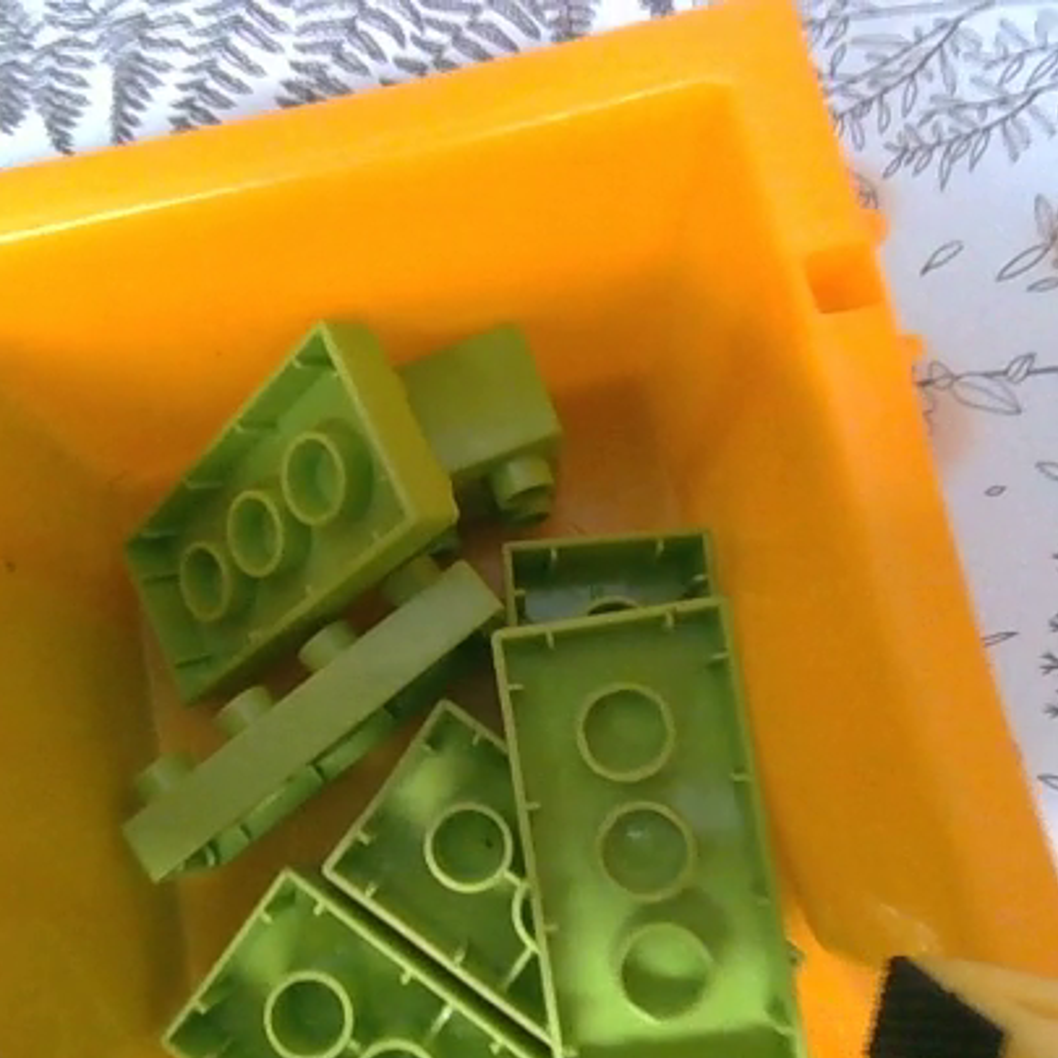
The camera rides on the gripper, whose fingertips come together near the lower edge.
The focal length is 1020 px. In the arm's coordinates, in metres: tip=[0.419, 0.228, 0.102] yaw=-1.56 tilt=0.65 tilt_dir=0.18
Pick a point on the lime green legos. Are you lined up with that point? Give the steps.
Lime green legos: at (633, 837)
Spot straight below the gripper: (475, 951)
Gap right in the image ≈ 0.022 m
Gap up in the image ≈ 0.015 m
Image right, in the arm's axes = (cos(yaw), sin(yaw)) = (cos(-1.56), sin(-1.56)) = (0.011, -1.000)
Image up, in the arm's axes = (-sin(yaw), cos(yaw)) = (1.000, 0.011)
Move = gap right × image right + gap up × image up = 0.022 × (0.011, -1.000) + 0.015 × (1.000, 0.011) = (0.015, -0.022) m
Goal = tip + move = (0.419, 0.228) + (0.015, -0.022) = (0.434, 0.206) m
Length of the move = √(0.015² + (-0.022)²) = 0.027 m
Lined up (within 0.02 m)? 0.027 ≥ 0.02, so no
